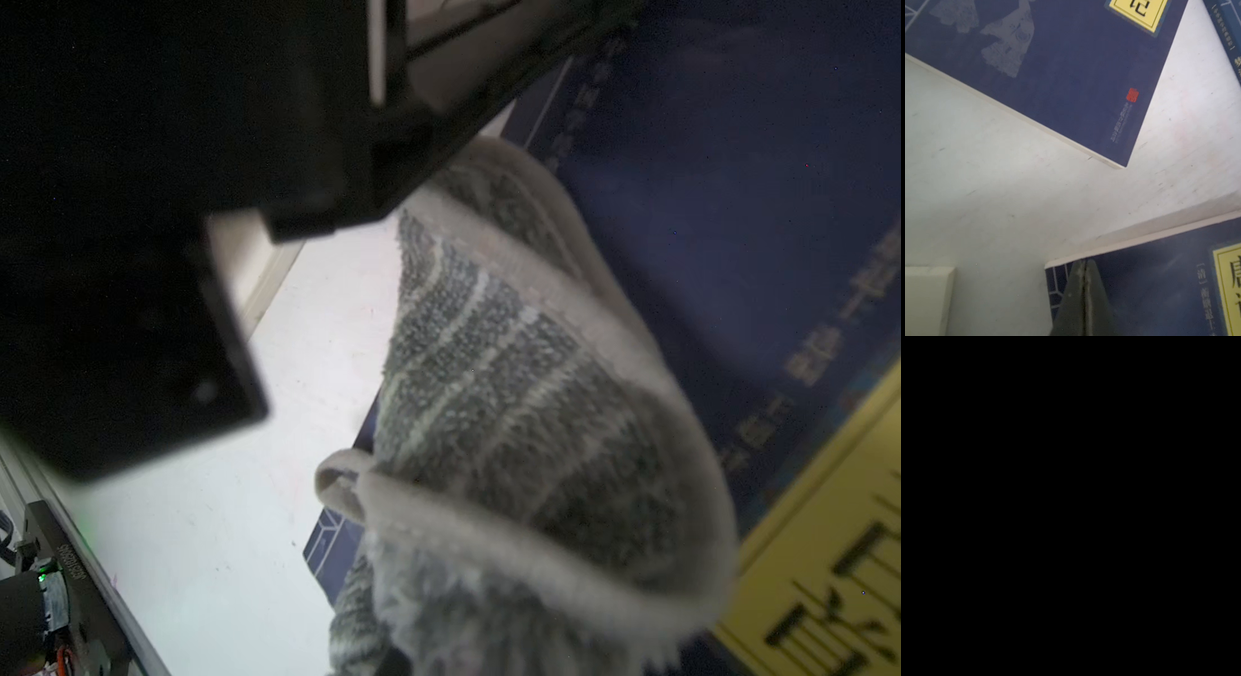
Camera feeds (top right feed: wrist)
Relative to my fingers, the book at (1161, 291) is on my right.
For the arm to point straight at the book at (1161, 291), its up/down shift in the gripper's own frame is 0.7in down.
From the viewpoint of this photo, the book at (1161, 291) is 4.1in away.
